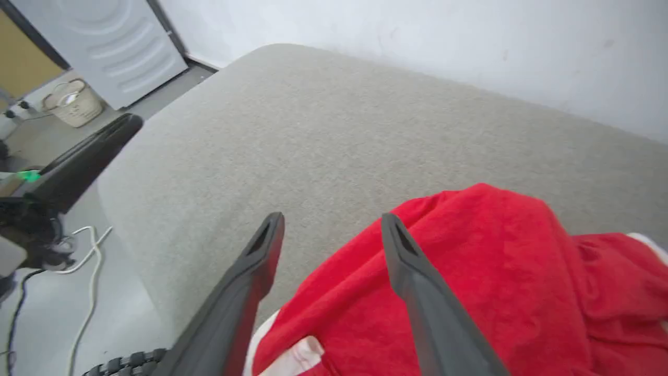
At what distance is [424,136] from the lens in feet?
1.015

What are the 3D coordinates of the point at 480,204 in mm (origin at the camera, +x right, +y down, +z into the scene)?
(106, -2, 186)

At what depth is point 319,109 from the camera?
0.379m

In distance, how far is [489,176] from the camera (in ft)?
0.847

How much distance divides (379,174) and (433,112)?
0.428 ft

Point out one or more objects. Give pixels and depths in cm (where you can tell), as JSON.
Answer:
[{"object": "basket", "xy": [73, 102], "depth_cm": 132.7}, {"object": "grey door", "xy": [104, 41], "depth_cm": 119.4}, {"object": "floor", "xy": [47, 313]}, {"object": "garment", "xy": [470, 282], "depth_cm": 17.6}]

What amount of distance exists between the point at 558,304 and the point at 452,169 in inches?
6.16

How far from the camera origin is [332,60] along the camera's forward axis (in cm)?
49.2

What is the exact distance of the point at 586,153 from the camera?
0.257 m

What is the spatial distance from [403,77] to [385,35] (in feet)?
0.706

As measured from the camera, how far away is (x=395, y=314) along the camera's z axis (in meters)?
0.191

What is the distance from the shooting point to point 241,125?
398mm

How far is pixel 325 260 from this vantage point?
224 millimetres

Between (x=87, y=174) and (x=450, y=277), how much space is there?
268mm

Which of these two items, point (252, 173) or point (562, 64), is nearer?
point (252, 173)

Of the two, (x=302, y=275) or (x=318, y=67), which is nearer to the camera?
(x=302, y=275)

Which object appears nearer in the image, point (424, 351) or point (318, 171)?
point (424, 351)

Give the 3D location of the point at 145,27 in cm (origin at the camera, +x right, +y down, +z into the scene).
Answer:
(-98.0, -93.1, 128.1)
